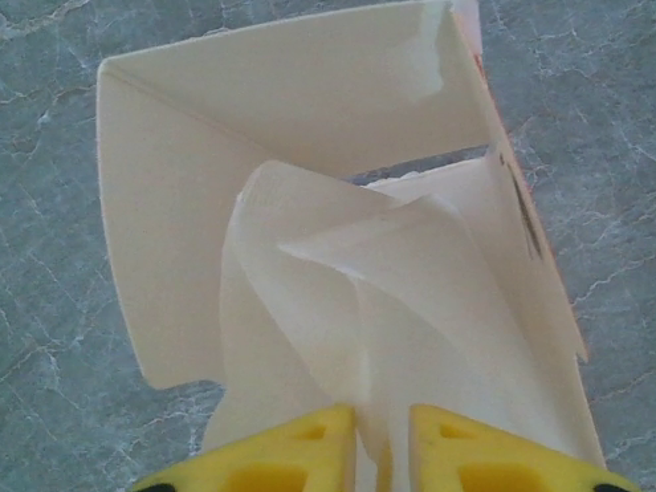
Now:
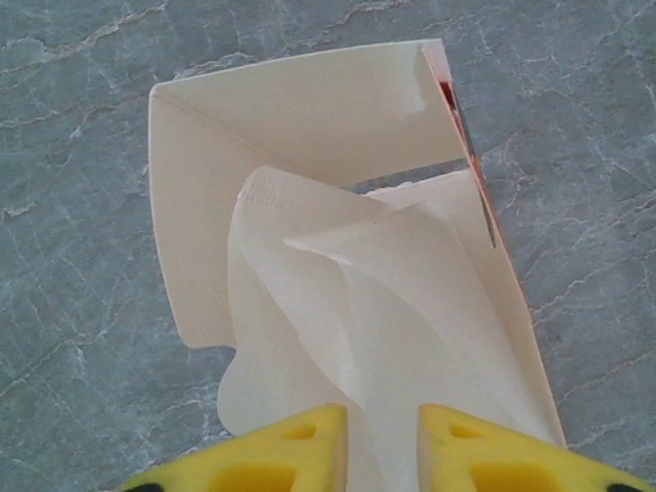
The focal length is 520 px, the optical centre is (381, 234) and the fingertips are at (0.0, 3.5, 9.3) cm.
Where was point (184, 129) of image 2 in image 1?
[142, 111]
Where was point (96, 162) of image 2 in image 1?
[67, 150]
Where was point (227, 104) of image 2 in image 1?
[195, 84]
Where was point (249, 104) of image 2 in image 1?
[224, 84]
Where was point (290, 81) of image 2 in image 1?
[275, 55]
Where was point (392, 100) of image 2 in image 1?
[404, 72]
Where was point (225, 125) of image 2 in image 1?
[195, 111]
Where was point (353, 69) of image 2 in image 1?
[354, 40]
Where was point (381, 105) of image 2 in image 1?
[389, 79]
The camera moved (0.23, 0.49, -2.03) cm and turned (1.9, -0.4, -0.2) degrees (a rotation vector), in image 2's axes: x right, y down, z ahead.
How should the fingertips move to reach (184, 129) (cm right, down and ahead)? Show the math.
Match in image 1: (142, 111)
Lens distortion: small
Without the rotation = (142, 111) rotated by (-1.9, 0.4, 0.2) degrees = (148, 129)
Parallax in x = 148 - 184 = -36 px
Pixels from centre = 148 - 381 = -233 px
Depth = (focal length * move right - pixels from centre * move ahead) / parallax = (520 * 0.23 - (-233) * (-2.03)) / (-36) = (119.6 - 472.99) / (-36) = -353.39 / (-36) = 9.8 cm
Right of the camera = (x - centre x) * depth / focal length = (184 - 381) * 9.8 / 520 = -3.7 cm
Down from the camera = (y - centre y) * depth / focal length = (129 - 234) * 9.8 / 520 = -2.0 cm
From the fingertips = (right, down, depth) - fingertips = (-3.7, -2.0, 9.8) - (0.0, 3.5, 9.3) = (-3.7, -5.5, 0.5) cm
Between the fingers? no
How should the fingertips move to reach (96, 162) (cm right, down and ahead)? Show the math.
Match in image 1: (67, 150)
Lens distortion: small
Without the rotation = (67, 150) rotated by (-1.9, 0.4, 0.2) degrees = (74, 167)
Parallax in x = 74 - 96 = -22 px
Pixels from centre = 74 - 381 = -307 px
Depth = (focal length * move right - pixels from centre * move ahead) / parallax = (520 * 0.23 - (-307) * (-2.03)) / (-22) = (119.6 - 623.21) / (-22) = -503.61 / (-22) = 22.9 cm
Right of the camera: about -12.7 cm
Down from the camera: about -3.2 cm
From the fingertips = (right, down, depth) - fingertips = (-12.7, -3.2, 22.9) - (0.0, 3.5, 9.3) = (-12.7, -6.7, 13.6) cm
Between the fingers? no
